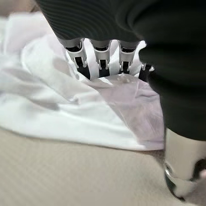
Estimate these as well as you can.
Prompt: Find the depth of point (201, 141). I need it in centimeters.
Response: 4.9 cm.

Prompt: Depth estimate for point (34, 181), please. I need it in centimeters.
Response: 7.0 cm.

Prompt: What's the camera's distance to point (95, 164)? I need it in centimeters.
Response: 7.1 cm.

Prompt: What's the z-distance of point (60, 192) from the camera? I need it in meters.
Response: 0.087 m.

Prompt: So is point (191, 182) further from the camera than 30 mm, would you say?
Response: Yes.

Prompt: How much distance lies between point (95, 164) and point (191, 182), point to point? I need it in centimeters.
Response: 5.0 cm.

